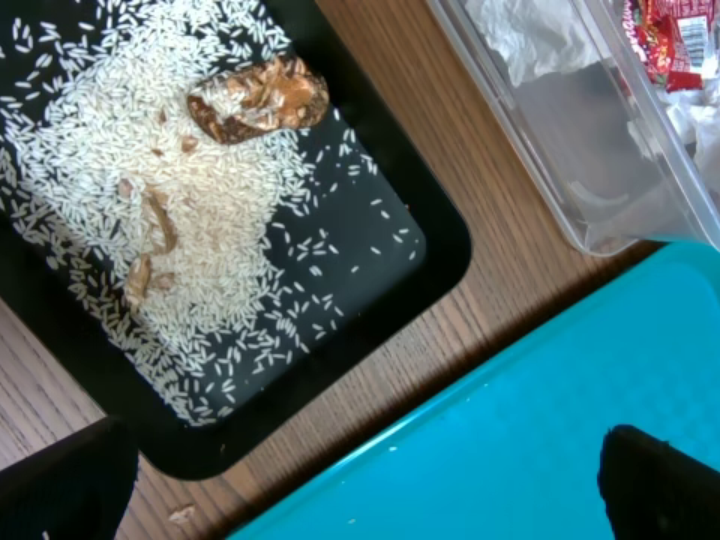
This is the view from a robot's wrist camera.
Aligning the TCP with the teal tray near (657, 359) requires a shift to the right.
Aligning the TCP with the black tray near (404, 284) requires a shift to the right.
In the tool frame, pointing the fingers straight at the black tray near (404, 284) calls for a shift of 2cm right and 6cm down.
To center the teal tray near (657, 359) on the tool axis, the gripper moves 19cm right and 12cm down.
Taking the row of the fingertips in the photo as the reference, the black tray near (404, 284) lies above it.
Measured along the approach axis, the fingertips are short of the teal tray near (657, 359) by 19cm.
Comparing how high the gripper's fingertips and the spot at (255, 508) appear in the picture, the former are higher.
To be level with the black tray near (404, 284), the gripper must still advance 17cm.
